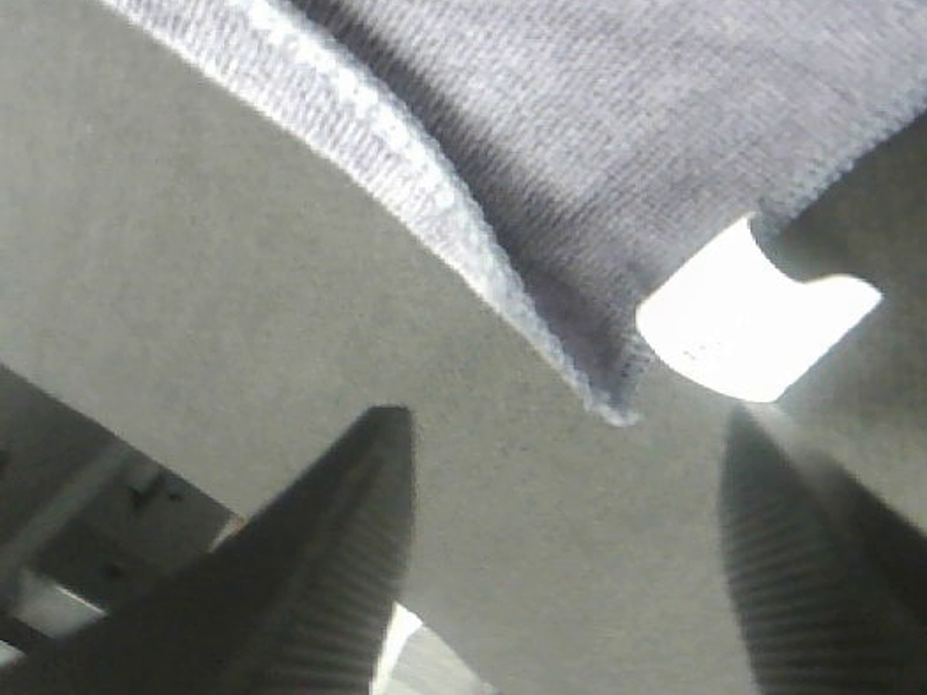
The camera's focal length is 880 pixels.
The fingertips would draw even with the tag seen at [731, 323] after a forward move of 2 cm.
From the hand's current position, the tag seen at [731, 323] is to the right.
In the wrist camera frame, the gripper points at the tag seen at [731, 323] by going up.
